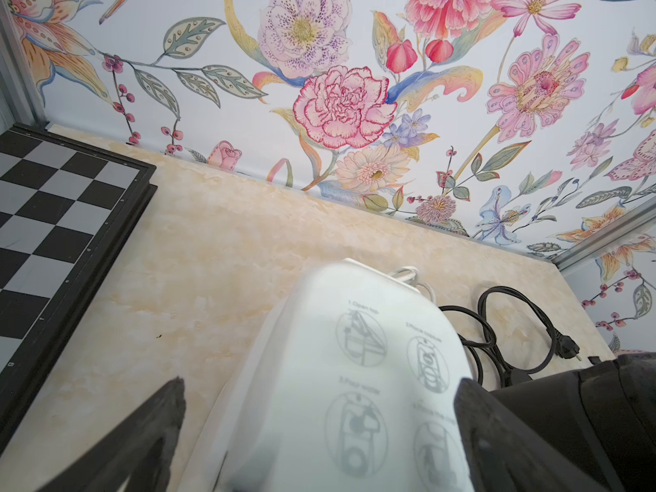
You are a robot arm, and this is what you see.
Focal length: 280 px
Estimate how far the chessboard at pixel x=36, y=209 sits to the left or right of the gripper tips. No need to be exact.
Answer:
Left by 29 cm
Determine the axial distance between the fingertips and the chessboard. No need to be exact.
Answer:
20 cm
